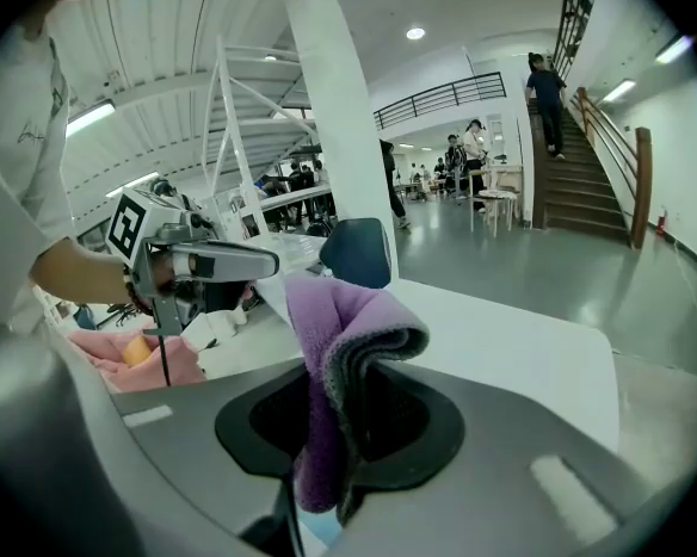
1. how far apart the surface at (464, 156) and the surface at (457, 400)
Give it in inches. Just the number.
141.5
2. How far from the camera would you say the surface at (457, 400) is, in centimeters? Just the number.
5.5
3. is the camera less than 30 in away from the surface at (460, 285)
No
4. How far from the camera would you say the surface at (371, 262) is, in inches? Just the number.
33.2
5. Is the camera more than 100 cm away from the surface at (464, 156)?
Yes
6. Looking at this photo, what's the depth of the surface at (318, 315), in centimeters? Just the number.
10.6
